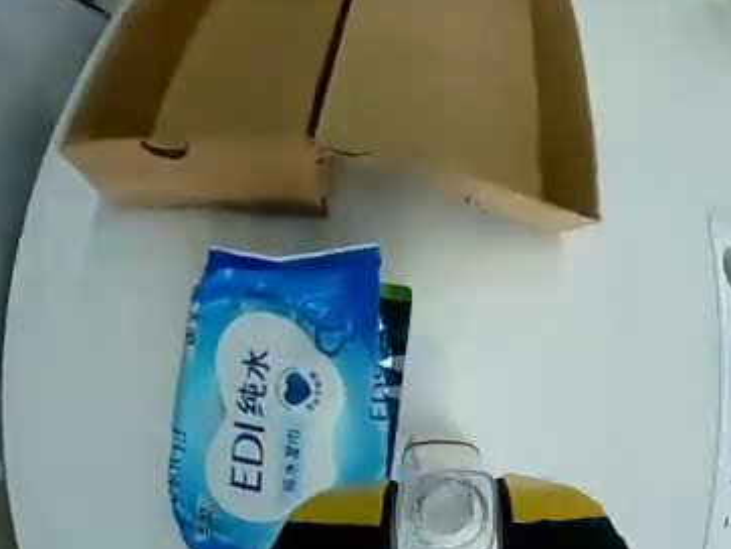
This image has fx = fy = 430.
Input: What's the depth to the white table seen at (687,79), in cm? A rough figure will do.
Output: Around 29 cm.
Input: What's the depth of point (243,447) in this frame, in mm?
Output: Approximately 202 mm.
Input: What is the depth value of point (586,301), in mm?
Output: Point (586,301) sits about 247 mm away.
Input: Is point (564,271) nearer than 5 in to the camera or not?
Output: no
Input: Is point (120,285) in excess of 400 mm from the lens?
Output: no
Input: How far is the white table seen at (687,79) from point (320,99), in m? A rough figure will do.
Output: My estimate is 0.34 m.
